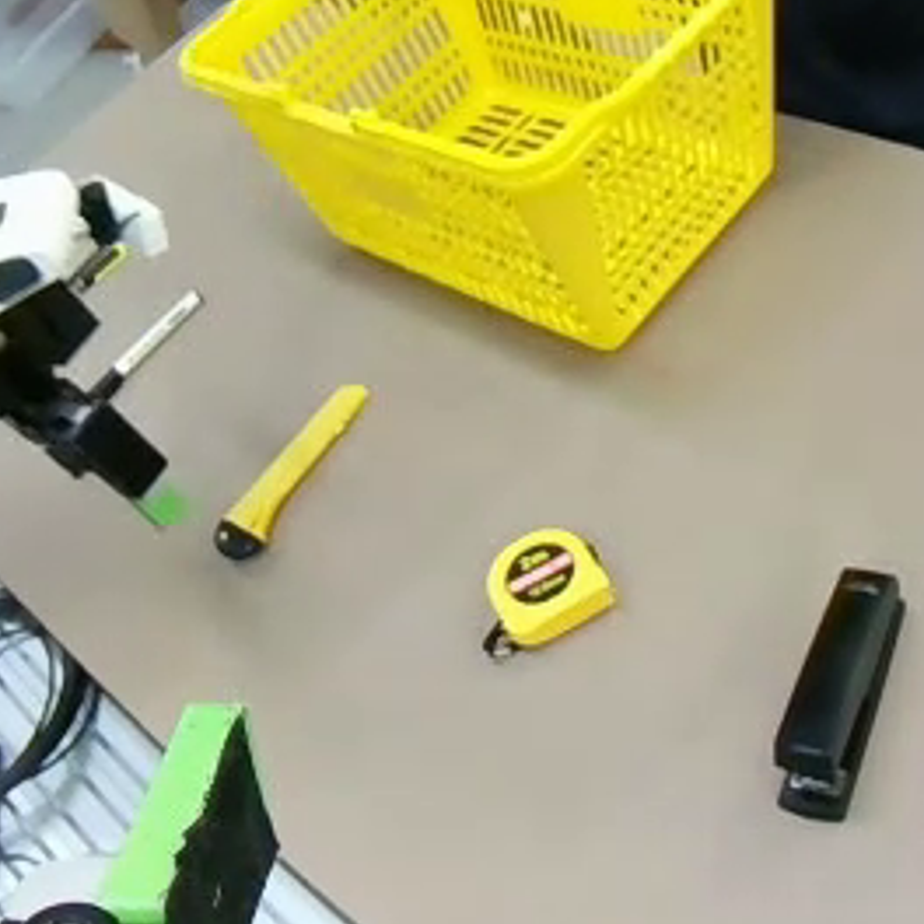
Is the basket at (512, 89) or the tape measure wider in reality?
=> basket
Which is it for the basket at (512, 89) to reach the tape measure: farther from the camera, or closer to it?
=> closer
To be placed on the tape measure, does the basket at (512, 89) have to go down or up in the frame?
=> down
